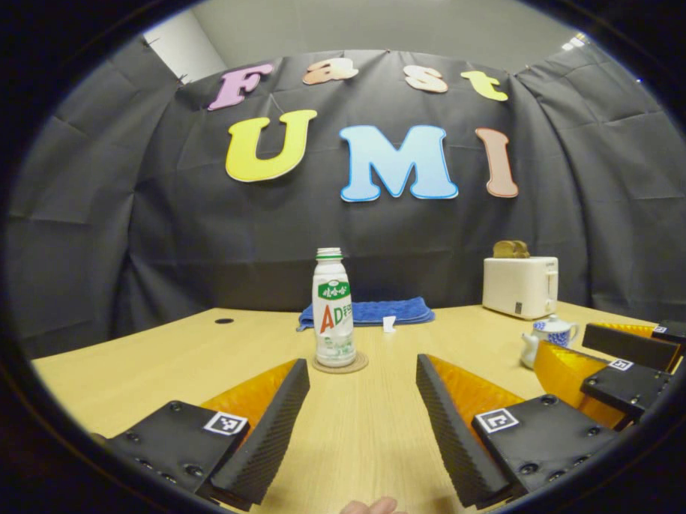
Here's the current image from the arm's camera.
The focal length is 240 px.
<question>Can you see whether the cloth near (375, 312) or the bottle near (334, 310) is farther from the camera?</question>
<answer>It would be the cloth.</answer>
<question>What is the true 3D distance from the spot at pixel (434, 180) to the cloth near (375, 312)? A rough figure will do.</question>
<answer>approx 497 millimetres</answer>
<question>is the spot at pixel (208, 312) further away than 1000 millimetres from cam
Write 1 for yes and 0 for no.</question>
<answer>0</answer>
<question>Give me the direct distance from the spot at pixel (196, 148) to the bottle near (334, 310). A rough figure will do.</question>
<answer>approx 952 millimetres</answer>
<question>Need depth of the spot at pixel (367, 222) from the camera. A rough figure will do.</question>
<answer>717 millimetres, roughly.</answer>
<question>Is the spot at pixel (363, 270) more distant from the camera than 300 millimetres? Write 1 for yes and 0 for no.</question>
<answer>1</answer>
